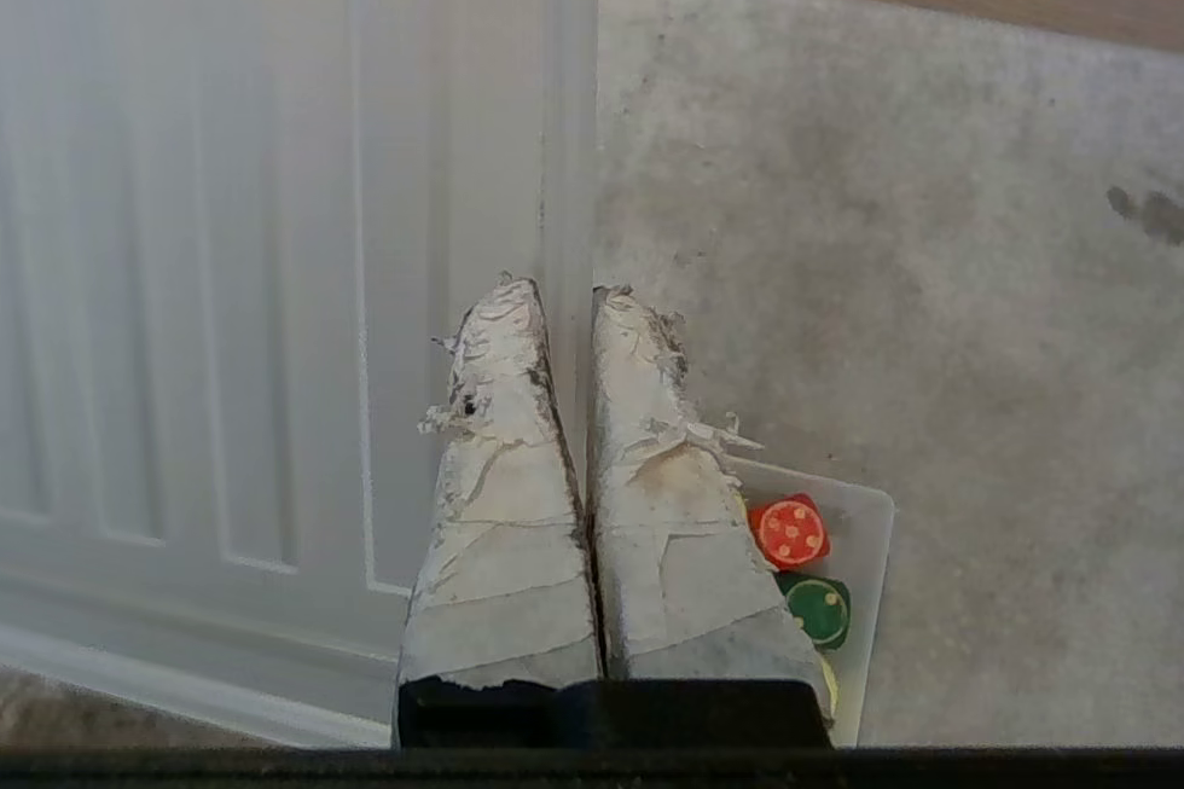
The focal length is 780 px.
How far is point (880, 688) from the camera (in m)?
0.60
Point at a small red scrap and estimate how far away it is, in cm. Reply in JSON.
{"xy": [787, 521], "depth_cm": 58.7}
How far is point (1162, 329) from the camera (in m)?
0.63
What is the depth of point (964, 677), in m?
0.59
